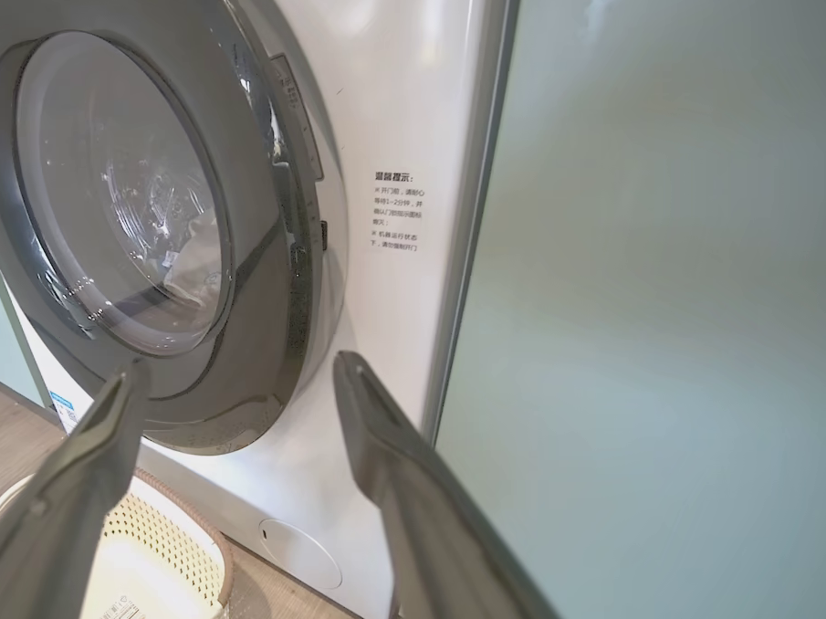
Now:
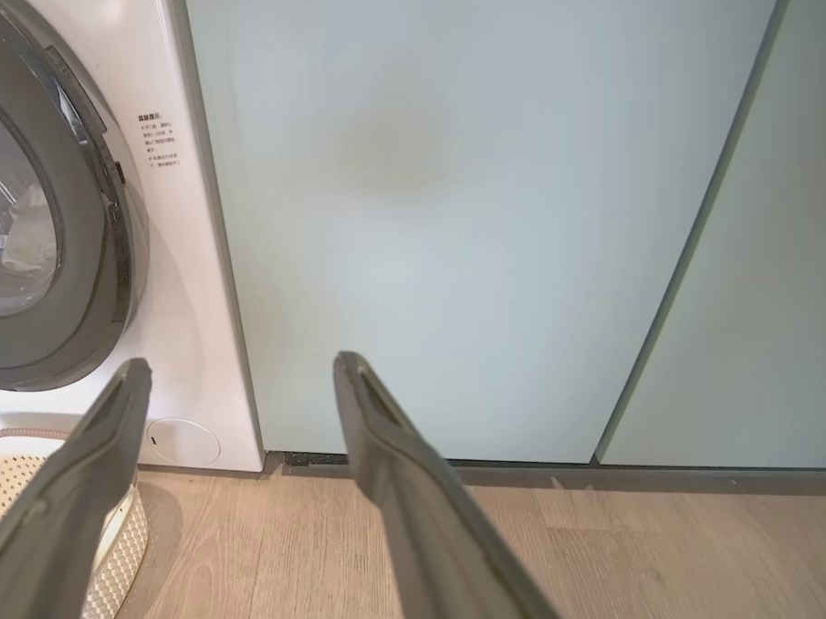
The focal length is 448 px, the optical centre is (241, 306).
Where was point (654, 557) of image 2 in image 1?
out of view
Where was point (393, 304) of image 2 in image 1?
[703, 548]
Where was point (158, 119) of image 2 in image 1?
[405, 182]
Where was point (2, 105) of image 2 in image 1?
[198, 126]
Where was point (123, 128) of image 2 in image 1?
[348, 181]
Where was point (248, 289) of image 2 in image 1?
[458, 437]
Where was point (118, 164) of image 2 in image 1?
[323, 225]
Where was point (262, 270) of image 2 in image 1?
[490, 422]
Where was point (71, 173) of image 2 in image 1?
[261, 230]
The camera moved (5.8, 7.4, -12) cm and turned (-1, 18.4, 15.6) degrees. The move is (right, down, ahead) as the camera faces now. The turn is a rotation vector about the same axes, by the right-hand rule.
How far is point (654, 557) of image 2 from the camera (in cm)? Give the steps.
Same point in image 1: out of view, so can't triangulate
Depth by eye: about 49.5 cm
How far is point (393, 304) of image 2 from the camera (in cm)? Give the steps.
Same point in image 1: (703, 548)
Lens distortion: too large to triangulate
Depth by eye: about 44.8 cm
